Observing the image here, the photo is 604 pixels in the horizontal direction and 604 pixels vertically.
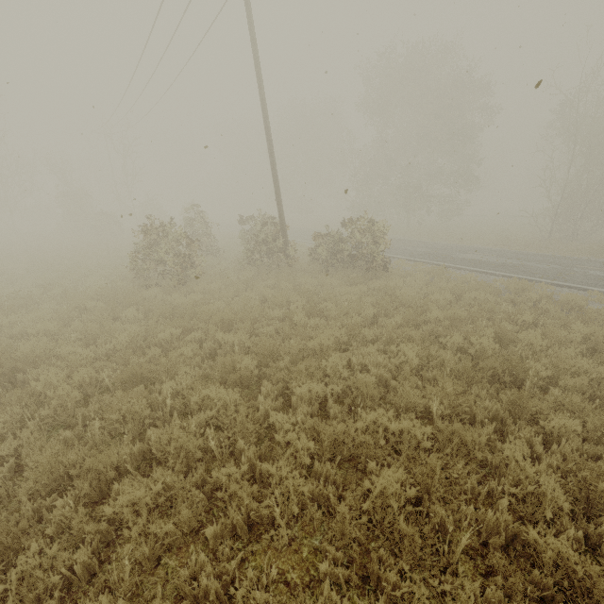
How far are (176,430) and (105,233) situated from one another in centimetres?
3185

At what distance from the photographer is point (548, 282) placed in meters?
12.2

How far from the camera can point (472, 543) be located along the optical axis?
336 centimetres

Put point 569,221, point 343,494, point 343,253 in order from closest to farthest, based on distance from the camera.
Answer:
point 343,494 → point 343,253 → point 569,221

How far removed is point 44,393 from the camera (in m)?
5.59

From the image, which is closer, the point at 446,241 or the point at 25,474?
the point at 25,474

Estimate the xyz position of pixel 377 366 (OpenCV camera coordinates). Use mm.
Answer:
(1531, 1303, 6086)

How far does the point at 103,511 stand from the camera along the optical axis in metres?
3.49

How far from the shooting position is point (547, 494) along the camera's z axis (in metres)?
3.35

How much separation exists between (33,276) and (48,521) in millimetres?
14870

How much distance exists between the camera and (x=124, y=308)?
33.5ft

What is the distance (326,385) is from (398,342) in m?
2.20

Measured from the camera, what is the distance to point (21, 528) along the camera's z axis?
3.05m

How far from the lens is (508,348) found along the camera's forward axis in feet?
22.9

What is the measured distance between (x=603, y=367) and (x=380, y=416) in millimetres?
4613

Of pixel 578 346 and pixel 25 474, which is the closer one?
pixel 25 474

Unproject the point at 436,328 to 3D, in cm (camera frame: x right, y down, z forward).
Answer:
(360, 72, 808)

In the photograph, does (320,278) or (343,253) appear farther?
(343,253)

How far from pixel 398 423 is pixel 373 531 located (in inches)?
64.2

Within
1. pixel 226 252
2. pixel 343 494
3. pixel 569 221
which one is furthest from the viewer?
pixel 569 221

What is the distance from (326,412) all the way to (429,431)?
72.2 inches

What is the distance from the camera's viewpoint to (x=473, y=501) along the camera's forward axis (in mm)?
3844

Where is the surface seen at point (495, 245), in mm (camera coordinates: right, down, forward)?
(13887, -4021, 21625)
